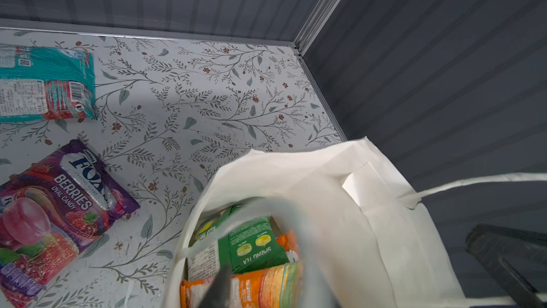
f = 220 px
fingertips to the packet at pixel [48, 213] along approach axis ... 140 mm
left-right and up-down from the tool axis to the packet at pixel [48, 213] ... 255 mm left, then 88 mm down
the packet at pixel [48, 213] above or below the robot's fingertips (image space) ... above
